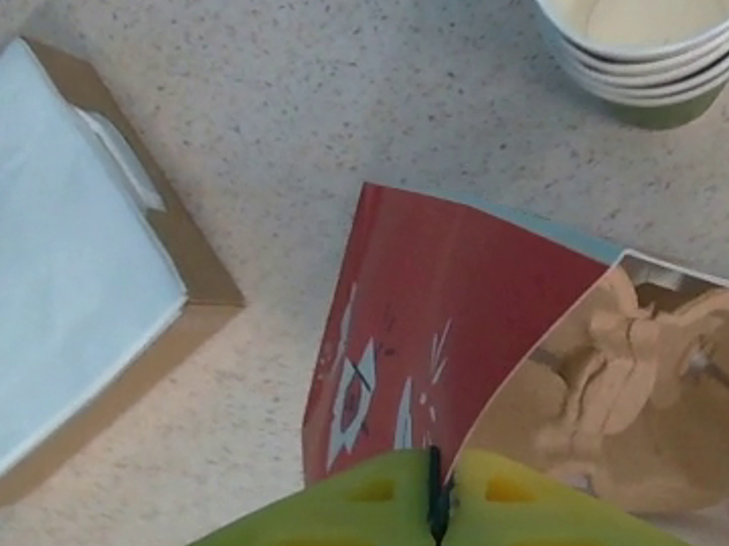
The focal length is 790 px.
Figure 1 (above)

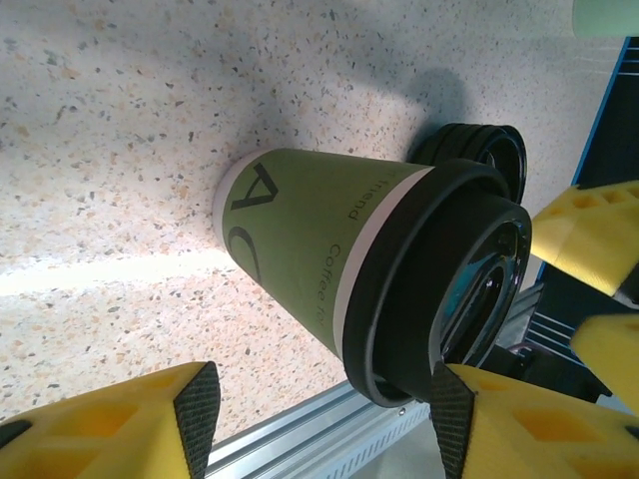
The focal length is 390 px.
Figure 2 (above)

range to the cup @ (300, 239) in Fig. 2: 13 centimeters
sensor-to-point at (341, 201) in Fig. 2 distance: 12 centimeters
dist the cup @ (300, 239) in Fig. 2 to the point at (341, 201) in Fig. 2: 2 centimeters
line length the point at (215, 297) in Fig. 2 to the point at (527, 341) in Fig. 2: 73 centimeters
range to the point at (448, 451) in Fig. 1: 9 centimeters
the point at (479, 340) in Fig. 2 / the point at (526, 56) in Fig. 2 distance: 33 centimeters
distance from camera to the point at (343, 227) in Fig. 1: 46 centimeters
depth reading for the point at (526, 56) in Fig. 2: 36 centimeters
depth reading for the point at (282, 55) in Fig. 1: 48 centimeters
